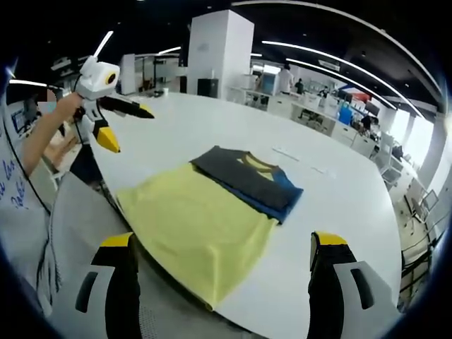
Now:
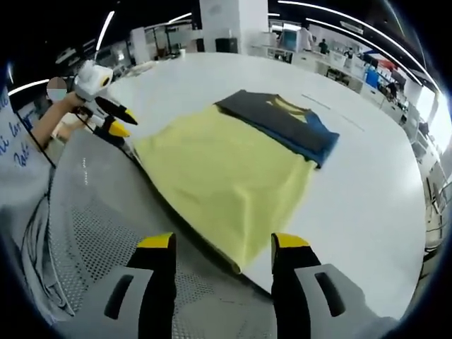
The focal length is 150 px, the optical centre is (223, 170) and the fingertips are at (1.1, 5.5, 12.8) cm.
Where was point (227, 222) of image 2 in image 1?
[200, 271]
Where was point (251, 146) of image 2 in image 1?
[220, 206]
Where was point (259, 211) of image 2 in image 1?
[226, 263]
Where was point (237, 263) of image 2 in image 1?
[209, 302]
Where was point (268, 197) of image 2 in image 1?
[234, 252]
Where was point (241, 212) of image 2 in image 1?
[211, 264]
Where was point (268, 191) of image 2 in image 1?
[234, 247]
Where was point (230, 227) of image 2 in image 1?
[202, 275]
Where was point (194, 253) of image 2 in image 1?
[173, 294]
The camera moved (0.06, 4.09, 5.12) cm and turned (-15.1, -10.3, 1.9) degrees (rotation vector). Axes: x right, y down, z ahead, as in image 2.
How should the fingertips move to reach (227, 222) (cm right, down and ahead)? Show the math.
Same point in image 1: (200, 271)
Lens distortion: too large to triangulate
Depth ≈ 20.1 cm
Right of the camera ≈ 0.6 cm
Down from the camera ≈ 7.2 cm
Offset = (right, down, depth) - fingertips = (0.6, 7.2, 20.1) - (1.1, 5.5, 12.8) = (-0.5, 1.7, 7.3) cm
Would closing now pinch that exact spot? no
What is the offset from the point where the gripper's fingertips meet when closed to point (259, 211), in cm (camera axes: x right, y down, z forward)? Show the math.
Same point in image 1: (226, 263)
Lens distortion: too large to triangulate
Depth ≈ 20.7 cm
Right of the camera ≈ 5.2 cm
Down from the camera ≈ 5.9 cm
Offset = (right, down, depth) - fingertips = (5.2, 5.9, 20.7) - (1.1, 5.5, 12.8) = (4.1, 0.4, 7.9) cm
Would closing now pinch that exact spot? no
